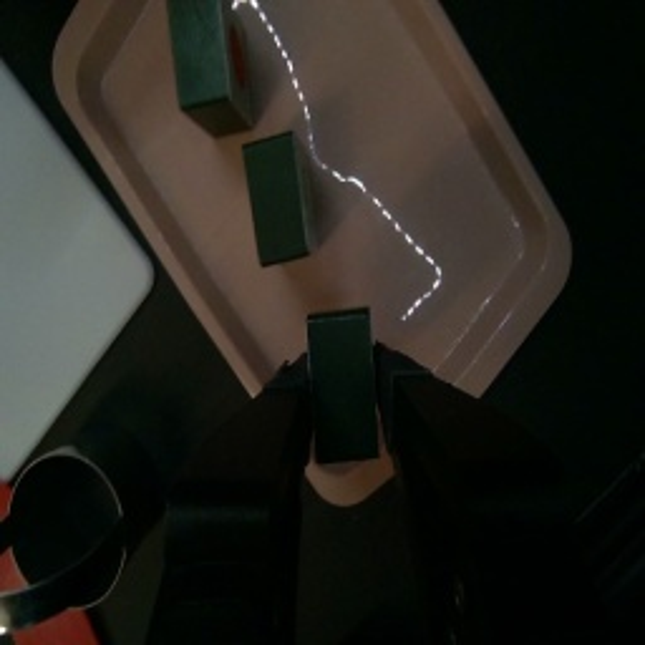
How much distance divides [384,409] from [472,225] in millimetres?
96

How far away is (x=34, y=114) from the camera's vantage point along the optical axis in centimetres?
18.6

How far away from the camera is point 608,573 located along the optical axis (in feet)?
0.654

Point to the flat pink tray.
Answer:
(479,177)

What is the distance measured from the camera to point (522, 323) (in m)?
0.182

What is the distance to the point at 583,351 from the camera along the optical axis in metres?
0.191

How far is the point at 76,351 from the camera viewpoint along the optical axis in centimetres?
19.6

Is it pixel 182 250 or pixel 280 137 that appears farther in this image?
pixel 182 250

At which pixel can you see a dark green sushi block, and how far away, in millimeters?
(338, 353), 123 millimeters

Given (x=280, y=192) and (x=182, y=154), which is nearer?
(x=280, y=192)

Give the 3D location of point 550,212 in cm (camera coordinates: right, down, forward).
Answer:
(10.2, -3.8, 17.8)

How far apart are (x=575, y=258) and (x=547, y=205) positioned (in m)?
0.027

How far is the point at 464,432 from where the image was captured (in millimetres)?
85

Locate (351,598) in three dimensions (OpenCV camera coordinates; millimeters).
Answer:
(14, 109, 206)

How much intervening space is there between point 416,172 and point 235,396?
0.397ft

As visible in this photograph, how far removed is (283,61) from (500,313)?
135 millimetres

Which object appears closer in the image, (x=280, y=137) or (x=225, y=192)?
(x=280, y=137)

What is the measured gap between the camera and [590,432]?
194 millimetres

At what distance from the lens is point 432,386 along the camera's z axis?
10.7 cm
